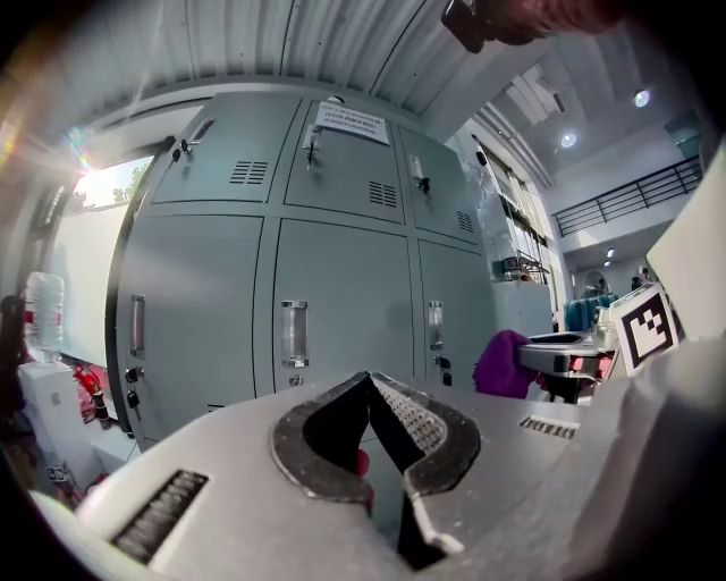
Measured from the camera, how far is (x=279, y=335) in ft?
0.812

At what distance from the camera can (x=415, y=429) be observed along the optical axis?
0.063 meters

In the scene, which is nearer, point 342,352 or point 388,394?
point 388,394

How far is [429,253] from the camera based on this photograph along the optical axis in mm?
384

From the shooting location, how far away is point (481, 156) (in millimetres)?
1666

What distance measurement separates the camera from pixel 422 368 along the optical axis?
330 mm

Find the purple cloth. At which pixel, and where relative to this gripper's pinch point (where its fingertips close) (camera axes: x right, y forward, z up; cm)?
[501, 364], offset (15.0, 4.6, -3.3)

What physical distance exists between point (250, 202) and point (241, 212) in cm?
2.6

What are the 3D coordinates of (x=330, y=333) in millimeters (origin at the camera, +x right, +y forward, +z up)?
(-56, 277, -73)

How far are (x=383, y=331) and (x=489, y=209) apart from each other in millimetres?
825

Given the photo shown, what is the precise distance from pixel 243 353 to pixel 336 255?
0.732 feet

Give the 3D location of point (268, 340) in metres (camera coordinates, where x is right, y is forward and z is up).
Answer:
(-0.149, 0.240, -0.080)

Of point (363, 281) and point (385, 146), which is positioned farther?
point (385, 146)

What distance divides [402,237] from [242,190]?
336 millimetres

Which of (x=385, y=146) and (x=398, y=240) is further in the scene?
(x=385, y=146)

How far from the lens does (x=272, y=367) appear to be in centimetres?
23.5

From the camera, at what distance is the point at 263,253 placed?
25.6 centimetres

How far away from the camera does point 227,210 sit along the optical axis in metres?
0.239
